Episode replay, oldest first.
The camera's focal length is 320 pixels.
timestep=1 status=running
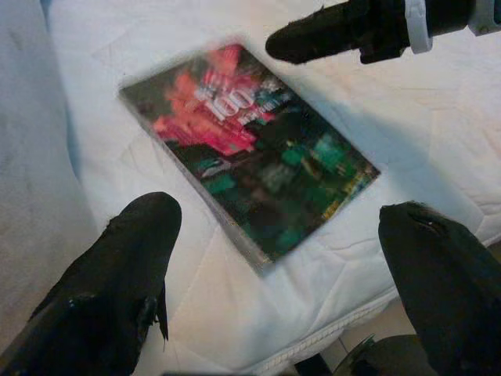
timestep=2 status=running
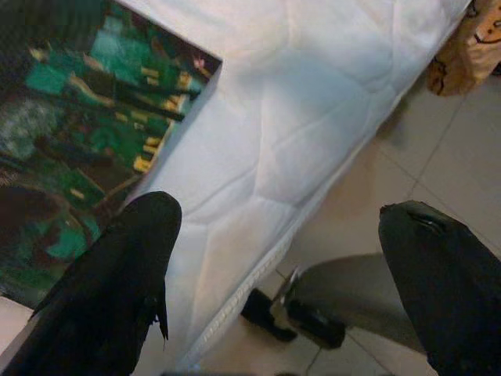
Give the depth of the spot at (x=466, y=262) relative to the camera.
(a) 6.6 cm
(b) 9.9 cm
a

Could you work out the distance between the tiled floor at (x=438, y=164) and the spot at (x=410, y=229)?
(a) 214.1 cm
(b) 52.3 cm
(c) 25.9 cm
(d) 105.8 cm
d

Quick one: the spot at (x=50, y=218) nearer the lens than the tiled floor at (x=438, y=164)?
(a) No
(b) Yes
b

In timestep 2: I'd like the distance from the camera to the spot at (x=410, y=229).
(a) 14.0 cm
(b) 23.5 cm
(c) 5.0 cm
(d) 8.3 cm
d

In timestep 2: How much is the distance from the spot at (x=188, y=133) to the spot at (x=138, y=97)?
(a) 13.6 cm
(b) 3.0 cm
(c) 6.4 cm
b

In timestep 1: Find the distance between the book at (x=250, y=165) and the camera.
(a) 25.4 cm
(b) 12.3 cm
a

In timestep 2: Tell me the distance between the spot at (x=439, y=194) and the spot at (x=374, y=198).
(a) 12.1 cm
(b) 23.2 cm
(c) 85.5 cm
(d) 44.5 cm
b

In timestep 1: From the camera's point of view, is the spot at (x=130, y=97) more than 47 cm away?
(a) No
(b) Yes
a

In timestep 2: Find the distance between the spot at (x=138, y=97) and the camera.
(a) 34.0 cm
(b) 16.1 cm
b

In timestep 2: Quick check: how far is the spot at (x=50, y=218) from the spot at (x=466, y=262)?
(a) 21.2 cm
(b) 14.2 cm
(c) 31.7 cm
b

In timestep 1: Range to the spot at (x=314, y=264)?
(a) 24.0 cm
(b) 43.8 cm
a

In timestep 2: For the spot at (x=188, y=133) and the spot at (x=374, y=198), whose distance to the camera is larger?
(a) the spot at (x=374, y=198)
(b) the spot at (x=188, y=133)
a

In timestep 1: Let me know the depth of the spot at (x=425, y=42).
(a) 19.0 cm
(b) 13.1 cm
a

